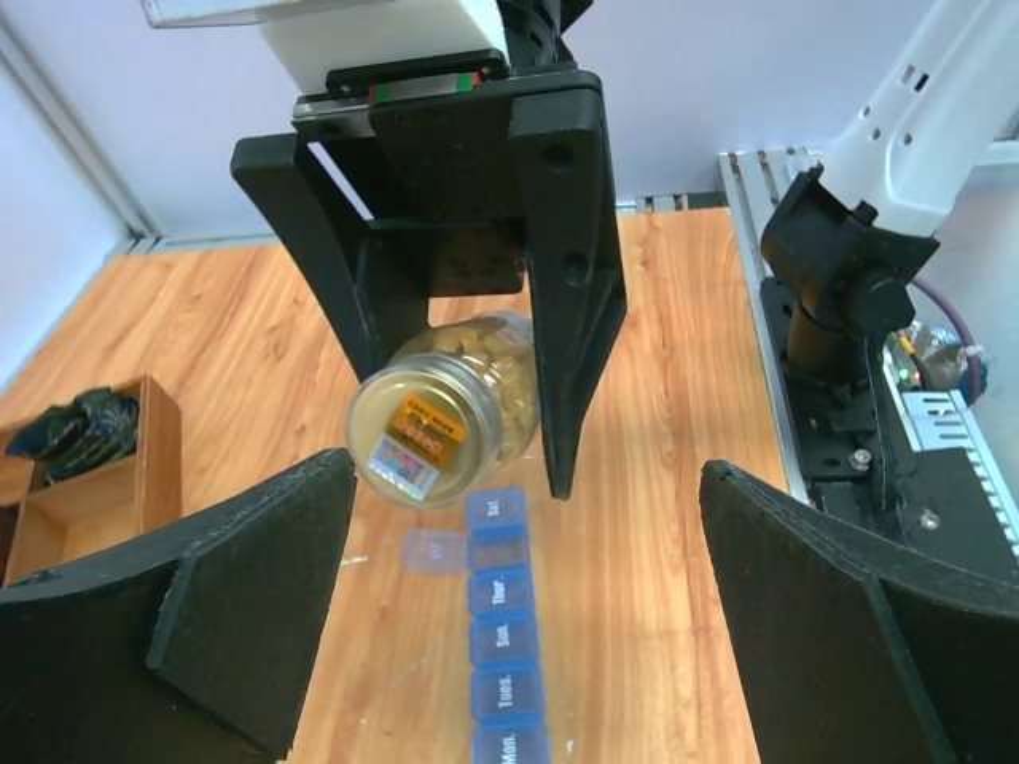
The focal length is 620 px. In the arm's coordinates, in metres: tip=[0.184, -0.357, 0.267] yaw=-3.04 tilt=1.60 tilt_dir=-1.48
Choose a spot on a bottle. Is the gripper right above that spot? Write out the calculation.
Bottle: at (448, 414)
Going straight down, the gripper lands at: (609, 730)
Error right in the picture ≈ -0.016 m
Error up in the picture ≈ 0.013 m
Picture right, in the arm's axes = (cos(yaw), sin(yaw)) = (cos(-3.04), sin(-3.04)) = (-0.995, -0.101)
Picture up, in the arm's axes = (-sin(yaw), cos(yaw)) = (0.101, -0.995)
Move = error right × picture right + error up × picture up = -0.016 × (-0.995, -0.101) + 0.013 × (0.101, -0.995) = (0.017, -0.011) m
Target = tip + move = (0.184, -0.357) + (0.017, -0.011) = (0.201, -0.368) m
Length of the move = √(0.017² + (-0.011)²) = 0.02025 m
Lined up (within 0.02 m)? 0.02025 ≥ 0.02, so no
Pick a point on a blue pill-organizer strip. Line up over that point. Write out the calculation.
Blue pill-organizer strip: at (507, 688)
Going straight down, the gripper lands at: (609, 730)
Error right in the picture ≈ -0.051 m
Error up in the picture ≈ 0.016 m
Picture right, in the arm's axes = (cos(yaw), sin(yaw)) = (cos(-3.04), sin(-3.04)) = (-0.995, -0.101)
Picture up, in the arm's axes = (-sin(yaw), cos(yaw)) = (0.101, -0.995)
Move = error right × picture right + error up × picture up = -0.051 × (-0.995, -0.101) + 0.016 × (0.101, -0.995) = (0.052, -0.011) m
Target = tip + move = (0.184, -0.357) + (0.052, -0.011) = (0.236, -0.368) m
Length of the move = √(0.052² + (-0.011)²) = 0.053 m
Lined up before moving (within 0.02 m)? 0.053 ≥ 0.02, so no
